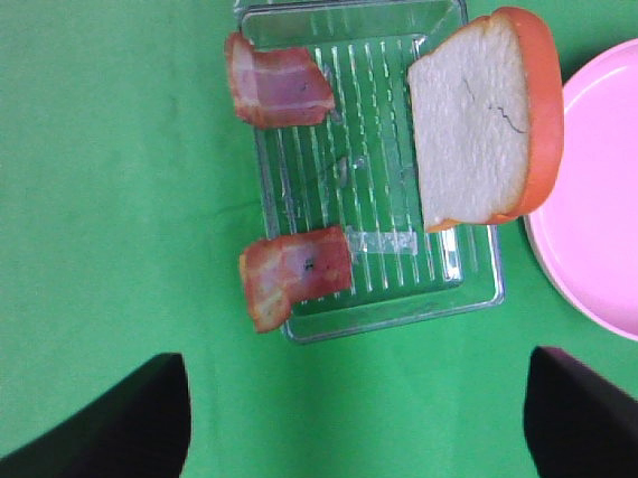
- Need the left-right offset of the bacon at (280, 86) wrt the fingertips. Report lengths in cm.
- 4.4 centimetres left
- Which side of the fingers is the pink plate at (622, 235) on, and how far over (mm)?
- 193 millimetres right
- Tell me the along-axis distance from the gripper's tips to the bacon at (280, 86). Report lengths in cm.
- around 26.0 centimetres
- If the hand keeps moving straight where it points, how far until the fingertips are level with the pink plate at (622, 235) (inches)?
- around 10.5 inches
